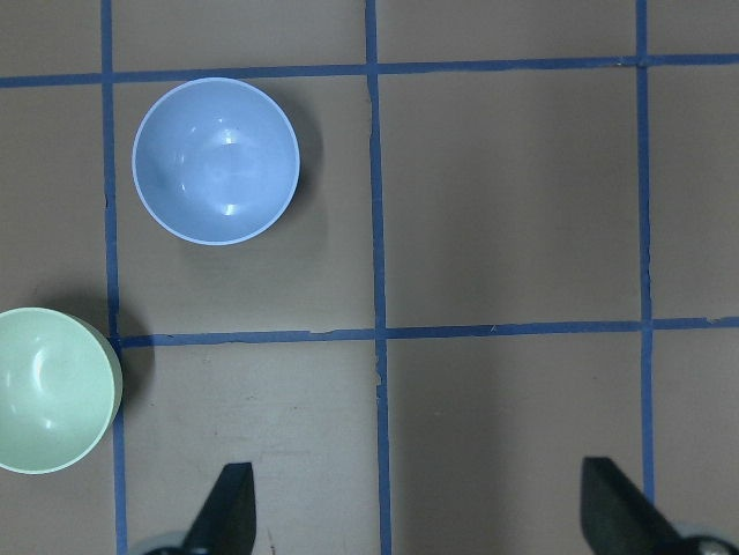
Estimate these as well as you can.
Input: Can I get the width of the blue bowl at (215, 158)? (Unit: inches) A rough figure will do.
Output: 5 in
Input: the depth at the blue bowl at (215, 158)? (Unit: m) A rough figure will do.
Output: 0.48 m
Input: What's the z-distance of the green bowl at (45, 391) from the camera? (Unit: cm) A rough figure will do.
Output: 48 cm
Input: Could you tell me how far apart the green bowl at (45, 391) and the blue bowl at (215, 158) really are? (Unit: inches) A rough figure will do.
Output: 10 in
